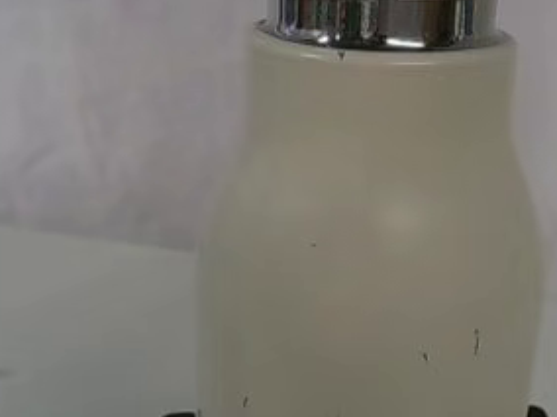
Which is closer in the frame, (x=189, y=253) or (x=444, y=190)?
(x=444, y=190)

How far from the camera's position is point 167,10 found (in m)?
0.545

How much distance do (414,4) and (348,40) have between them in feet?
0.050

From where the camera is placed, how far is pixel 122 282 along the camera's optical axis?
48.9 centimetres

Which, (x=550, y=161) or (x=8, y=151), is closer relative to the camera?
(x=550, y=161)

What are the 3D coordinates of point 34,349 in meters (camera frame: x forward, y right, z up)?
(0.418, -0.129, -0.074)

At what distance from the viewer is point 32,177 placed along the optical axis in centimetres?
62.9

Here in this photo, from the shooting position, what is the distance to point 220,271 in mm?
144

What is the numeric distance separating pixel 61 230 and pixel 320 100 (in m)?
0.539

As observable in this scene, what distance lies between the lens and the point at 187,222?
1.964 ft

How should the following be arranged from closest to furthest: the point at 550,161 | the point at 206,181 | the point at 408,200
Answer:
the point at 408,200 < the point at 550,161 < the point at 206,181

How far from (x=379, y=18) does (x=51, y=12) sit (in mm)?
504

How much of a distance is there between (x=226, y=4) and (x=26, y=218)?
25.3 cm

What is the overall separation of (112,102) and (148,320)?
204 mm

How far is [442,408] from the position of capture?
0.135 metres

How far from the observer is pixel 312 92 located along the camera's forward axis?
0.133 m

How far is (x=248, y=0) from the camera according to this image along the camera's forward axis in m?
0.524

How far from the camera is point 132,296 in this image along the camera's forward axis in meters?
0.472

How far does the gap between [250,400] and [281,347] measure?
0.55 inches

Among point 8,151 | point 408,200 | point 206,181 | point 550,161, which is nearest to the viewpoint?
point 408,200

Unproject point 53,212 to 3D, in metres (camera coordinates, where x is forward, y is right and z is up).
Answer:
(0.635, -0.180, -0.003)

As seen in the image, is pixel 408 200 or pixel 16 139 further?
pixel 16 139

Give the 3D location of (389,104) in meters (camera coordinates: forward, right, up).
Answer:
(0.129, 0.019, 0.018)
